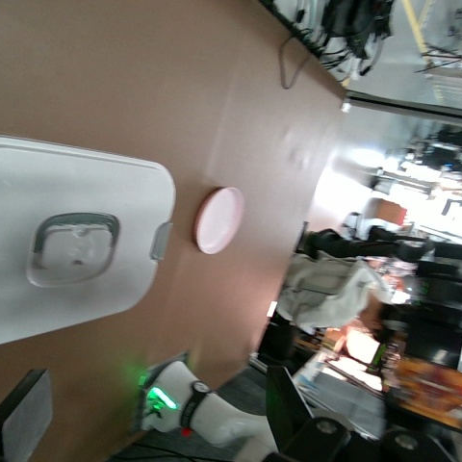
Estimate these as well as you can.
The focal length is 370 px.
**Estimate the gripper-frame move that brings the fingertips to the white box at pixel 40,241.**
15.1 cm to the left, 3.3 cm up and 25.6 cm forward

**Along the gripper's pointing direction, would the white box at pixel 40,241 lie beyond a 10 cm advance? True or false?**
true

